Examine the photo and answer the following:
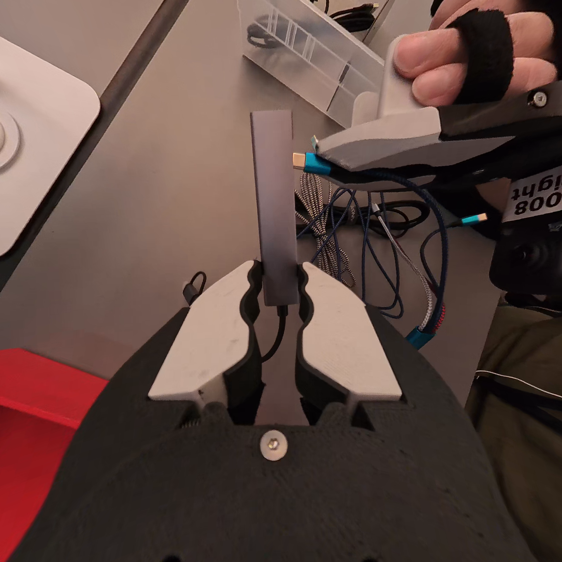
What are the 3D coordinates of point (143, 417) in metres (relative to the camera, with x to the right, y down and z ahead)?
(-0.034, 0.034, 0.058)

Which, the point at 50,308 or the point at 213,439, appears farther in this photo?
the point at 50,308

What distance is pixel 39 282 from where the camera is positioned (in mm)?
251

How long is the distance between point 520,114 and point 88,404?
0.324 meters

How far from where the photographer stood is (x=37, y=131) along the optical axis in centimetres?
25.7

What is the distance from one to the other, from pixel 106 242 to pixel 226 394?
0.913 ft

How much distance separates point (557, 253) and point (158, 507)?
0.693 ft

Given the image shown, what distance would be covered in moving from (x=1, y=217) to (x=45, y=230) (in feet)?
0.129

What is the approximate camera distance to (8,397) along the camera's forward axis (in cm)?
15.9

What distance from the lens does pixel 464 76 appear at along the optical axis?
0.350ft

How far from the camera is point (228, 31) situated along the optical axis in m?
0.310

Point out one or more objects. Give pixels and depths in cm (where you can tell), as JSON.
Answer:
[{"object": "blue usb-c plug", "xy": [313, 163], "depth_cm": 12.9}, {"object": "red bin", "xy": [39, 395], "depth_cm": 17.6}, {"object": "clear plastic bin", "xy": [307, 51]}, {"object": "slim grey hub", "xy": [273, 194], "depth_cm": 12.7}]

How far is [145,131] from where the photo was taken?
282 mm

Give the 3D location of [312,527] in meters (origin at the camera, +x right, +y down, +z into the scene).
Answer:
(0.005, 0.041, 0.040)

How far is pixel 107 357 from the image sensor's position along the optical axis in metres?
0.258

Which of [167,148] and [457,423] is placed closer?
[457,423]

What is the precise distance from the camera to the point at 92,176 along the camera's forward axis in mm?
268

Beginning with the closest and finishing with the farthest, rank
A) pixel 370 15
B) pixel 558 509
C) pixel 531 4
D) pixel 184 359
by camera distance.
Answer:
pixel 184 359
pixel 531 4
pixel 558 509
pixel 370 15
